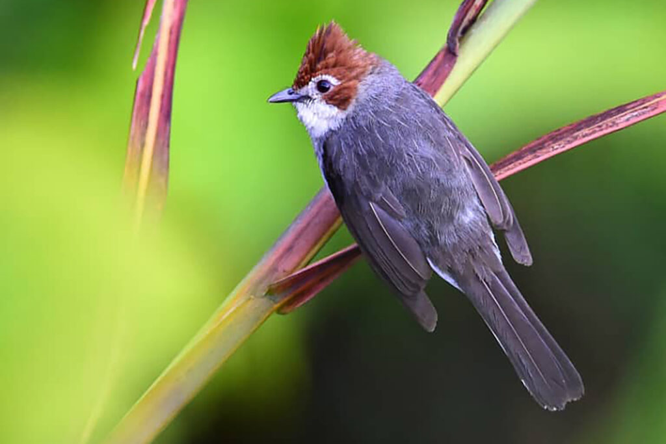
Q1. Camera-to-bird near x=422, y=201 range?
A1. That's 39.7 cm.

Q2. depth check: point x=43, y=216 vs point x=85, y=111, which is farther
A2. That would be point x=85, y=111.

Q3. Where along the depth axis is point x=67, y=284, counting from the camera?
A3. Depth: 31.5 cm.

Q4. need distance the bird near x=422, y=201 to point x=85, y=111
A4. The distance is about 10.9 cm.

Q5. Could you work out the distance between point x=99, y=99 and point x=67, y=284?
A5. My estimate is 12.0 cm.

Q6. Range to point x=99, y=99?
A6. I'd estimate 42.2 cm.

